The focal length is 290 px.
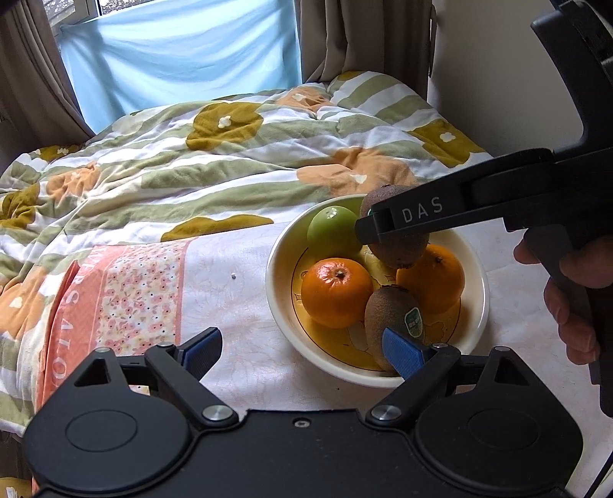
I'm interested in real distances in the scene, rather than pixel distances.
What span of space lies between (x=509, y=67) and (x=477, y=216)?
41.81 inches

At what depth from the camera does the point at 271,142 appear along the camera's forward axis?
724 mm

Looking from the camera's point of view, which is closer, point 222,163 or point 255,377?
point 255,377

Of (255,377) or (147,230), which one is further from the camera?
(147,230)

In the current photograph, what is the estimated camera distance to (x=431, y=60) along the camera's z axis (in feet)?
3.20

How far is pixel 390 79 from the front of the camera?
870 mm

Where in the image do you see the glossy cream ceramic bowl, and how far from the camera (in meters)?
(286, 307), 0.237 meters

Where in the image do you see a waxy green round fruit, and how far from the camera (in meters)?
[333,232], 0.248 meters

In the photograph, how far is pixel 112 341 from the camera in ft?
0.79

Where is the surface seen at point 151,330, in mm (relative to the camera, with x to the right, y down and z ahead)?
(-148, 63, 249)

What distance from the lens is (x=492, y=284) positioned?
0.853 ft

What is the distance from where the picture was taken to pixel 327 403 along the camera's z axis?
205mm

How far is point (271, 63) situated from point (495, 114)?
1.03m

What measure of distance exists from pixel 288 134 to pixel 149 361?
2.455 ft

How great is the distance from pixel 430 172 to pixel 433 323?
55.3cm

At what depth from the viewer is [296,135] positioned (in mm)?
720

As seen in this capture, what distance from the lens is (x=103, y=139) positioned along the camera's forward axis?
3.119 ft

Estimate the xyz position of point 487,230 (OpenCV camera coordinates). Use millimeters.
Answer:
(235, -45, 306)

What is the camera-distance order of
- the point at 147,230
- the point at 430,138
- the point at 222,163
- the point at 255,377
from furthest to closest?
the point at 430,138 → the point at 222,163 → the point at 147,230 → the point at 255,377
